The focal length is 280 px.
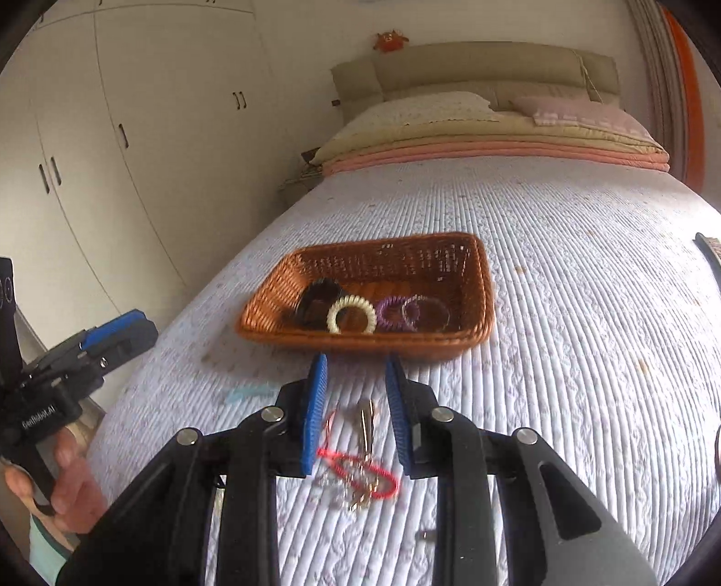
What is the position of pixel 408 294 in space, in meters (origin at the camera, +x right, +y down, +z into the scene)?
(0.062, 0.002, 0.363)

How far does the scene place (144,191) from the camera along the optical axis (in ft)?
2.936

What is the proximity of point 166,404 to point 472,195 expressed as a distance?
75.5 centimetres

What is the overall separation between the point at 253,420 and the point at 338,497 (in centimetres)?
17.7

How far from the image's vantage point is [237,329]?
1.025ft

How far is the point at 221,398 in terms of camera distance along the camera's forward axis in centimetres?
30.6

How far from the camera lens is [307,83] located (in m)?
1.579

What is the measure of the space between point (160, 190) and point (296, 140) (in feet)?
4.011

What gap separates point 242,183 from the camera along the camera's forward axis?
147.7cm

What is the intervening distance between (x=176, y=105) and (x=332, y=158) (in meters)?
0.882

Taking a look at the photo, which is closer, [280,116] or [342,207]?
[342,207]

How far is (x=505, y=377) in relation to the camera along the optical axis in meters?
0.244

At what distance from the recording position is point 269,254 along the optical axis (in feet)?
2.021

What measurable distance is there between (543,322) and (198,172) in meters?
1.512

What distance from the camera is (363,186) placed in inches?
34.51

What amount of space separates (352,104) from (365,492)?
187.1 centimetres

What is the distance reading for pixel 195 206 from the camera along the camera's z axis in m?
1.182

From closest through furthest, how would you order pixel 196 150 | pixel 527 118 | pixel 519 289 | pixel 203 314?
pixel 519 289
pixel 203 314
pixel 527 118
pixel 196 150

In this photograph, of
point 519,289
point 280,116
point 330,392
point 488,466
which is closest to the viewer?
point 488,466

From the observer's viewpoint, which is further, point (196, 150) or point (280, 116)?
point (280, 116)

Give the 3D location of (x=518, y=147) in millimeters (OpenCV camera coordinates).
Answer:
(629, -575, 883)

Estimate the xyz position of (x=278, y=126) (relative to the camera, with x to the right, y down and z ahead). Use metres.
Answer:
(-0.589, -1.209, 1.726)
